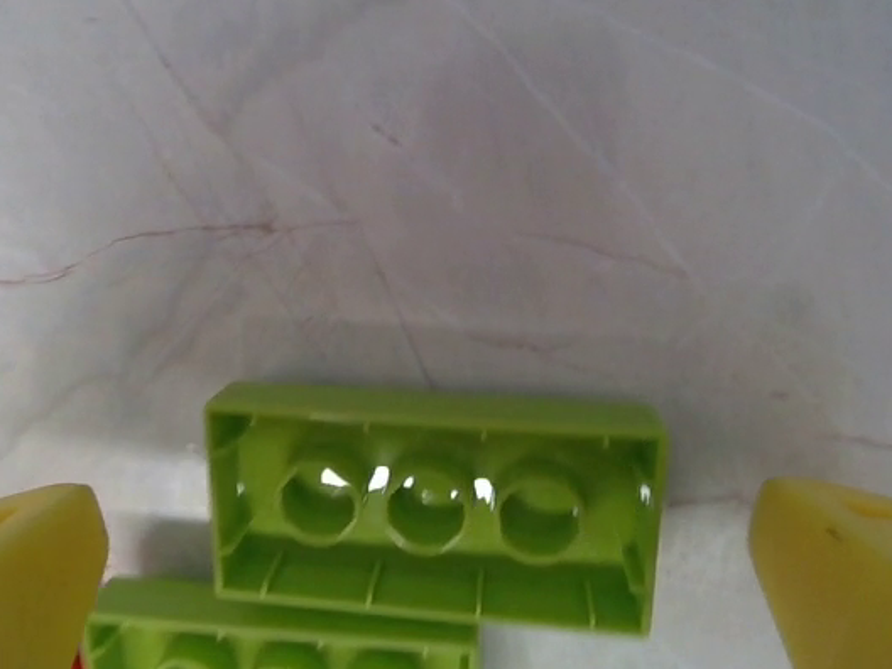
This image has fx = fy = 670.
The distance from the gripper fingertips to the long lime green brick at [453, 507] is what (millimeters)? 7
